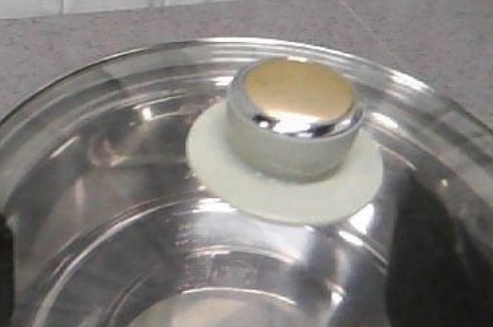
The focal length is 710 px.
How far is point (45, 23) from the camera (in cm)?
62.5
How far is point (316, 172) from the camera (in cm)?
23.9
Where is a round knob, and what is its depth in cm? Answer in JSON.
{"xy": [293, 109], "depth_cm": 23.2}
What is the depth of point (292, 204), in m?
0.235
